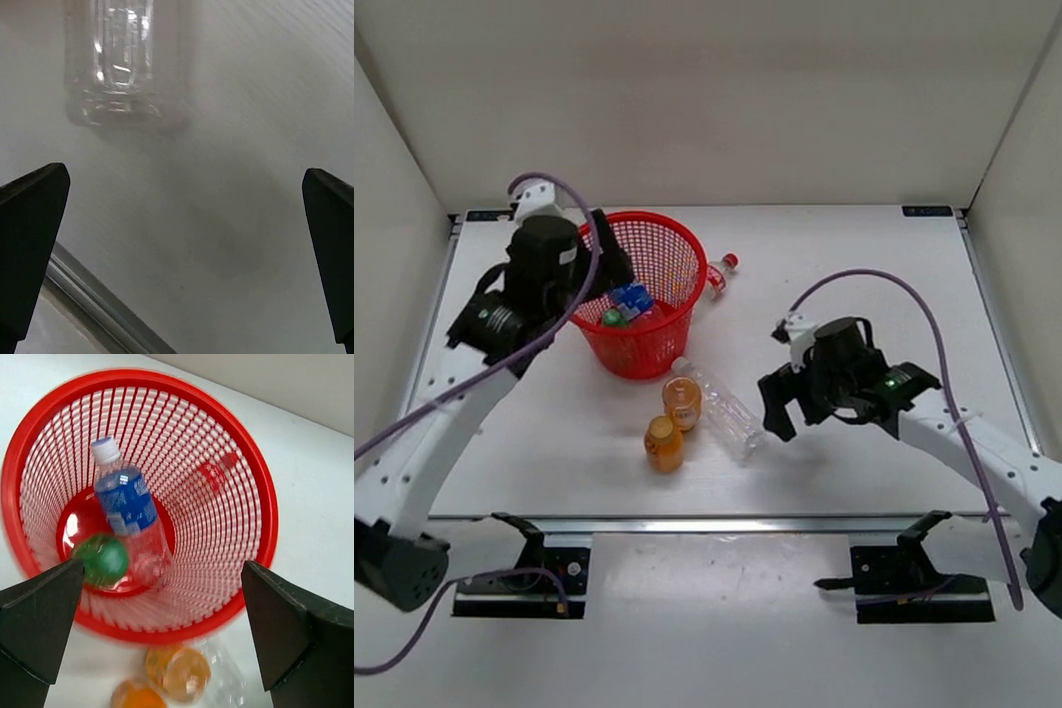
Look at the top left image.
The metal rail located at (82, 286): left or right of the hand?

Left

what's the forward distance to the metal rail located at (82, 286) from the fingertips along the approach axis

Roughly 10 mm

